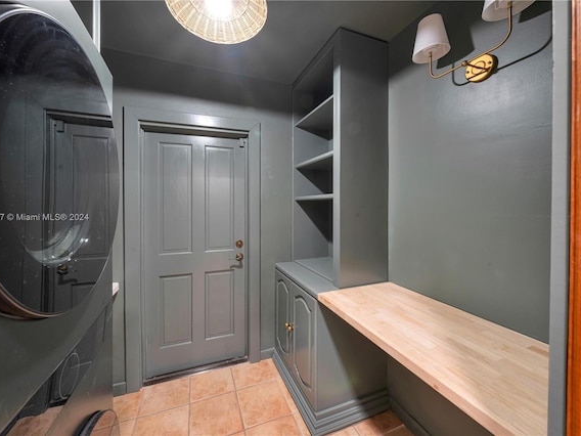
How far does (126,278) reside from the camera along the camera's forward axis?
1.67m

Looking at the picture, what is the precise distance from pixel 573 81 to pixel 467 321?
3.39 feet

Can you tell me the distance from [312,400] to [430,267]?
1.06 meters

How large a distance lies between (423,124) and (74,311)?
69.1 inches

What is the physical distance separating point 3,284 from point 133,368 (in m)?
1.79

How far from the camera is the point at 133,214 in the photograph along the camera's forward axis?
66.1 inches

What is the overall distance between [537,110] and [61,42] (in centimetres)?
155

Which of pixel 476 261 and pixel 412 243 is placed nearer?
pixel 476 261

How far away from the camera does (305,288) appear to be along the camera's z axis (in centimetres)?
151

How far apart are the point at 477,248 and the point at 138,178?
215 centimetres

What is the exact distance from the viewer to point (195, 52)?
166 cm

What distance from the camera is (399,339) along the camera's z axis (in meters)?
0.91

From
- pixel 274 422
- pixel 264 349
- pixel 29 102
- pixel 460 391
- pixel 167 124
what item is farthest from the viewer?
pixel 264 349

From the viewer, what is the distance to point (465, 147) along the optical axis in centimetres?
115

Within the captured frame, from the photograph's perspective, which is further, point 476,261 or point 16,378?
point 476,261

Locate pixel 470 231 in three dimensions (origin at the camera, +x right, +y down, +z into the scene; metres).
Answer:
(0.88, 0.07, 1.14)

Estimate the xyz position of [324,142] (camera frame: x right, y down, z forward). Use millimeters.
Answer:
(327, -724, 2218)

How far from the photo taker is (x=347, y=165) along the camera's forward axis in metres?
1.48

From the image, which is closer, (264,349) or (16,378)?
(16,378)

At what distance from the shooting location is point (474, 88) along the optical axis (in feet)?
3.66

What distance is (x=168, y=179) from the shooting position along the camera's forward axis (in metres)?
1.82

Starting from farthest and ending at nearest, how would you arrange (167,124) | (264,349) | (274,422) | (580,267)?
(264,349), (167,124), (274,422), (580,267)

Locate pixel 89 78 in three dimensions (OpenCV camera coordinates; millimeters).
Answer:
(-603, -418, 672)
